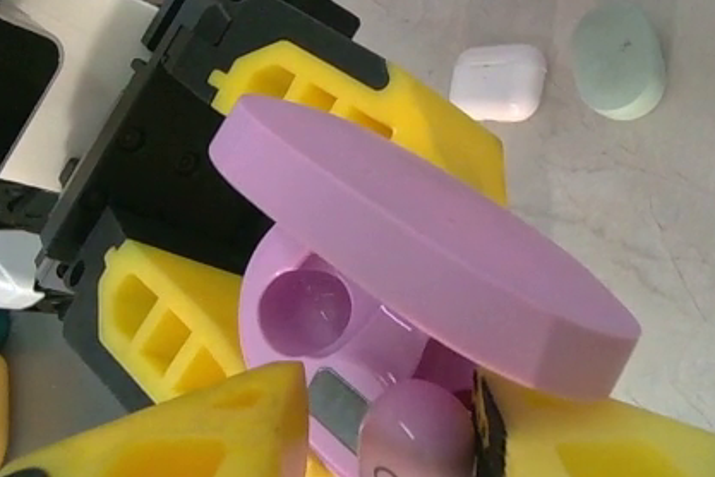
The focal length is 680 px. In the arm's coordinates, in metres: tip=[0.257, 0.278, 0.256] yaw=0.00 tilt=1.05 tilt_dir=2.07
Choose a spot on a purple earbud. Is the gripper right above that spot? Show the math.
Purple earbud: at (415, 453)
Spot straight below the gripper: (390, 397)
Gap right in the image: about 0.009 m
Gap up in the image: about -0.007 m
Image right, in the arm's axes = (cos(yaw), sin(yaw)) = (cos(0.00), sin(0.00)) = (1.000, 0.000)
Image up, in the arm's axes = (-sin(yaw), cos(yaw)) = (0.000, 1.000)
Move = gap right * image right + gap up * image up = 0.009 * (1.000, 0.000) + (-0.007) * (0.000, 1.000) = (0.009, -0.007) m
Target = tip + move = (0.257, 0.278) + (0.009, -0.007) = (0.266, 0.271) m
Distance to move = sqrt(0.009^2 + (-0.007)^2) = 0.011 m
Lined up (within 0.02 m)? 0.011 < 0.02, so yes
